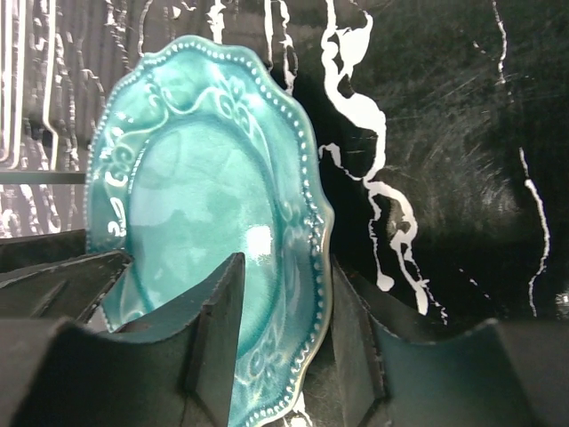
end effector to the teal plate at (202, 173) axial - 2.3 inches
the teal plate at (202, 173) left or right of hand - left
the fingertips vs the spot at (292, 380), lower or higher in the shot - higher
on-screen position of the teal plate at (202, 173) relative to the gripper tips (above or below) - above
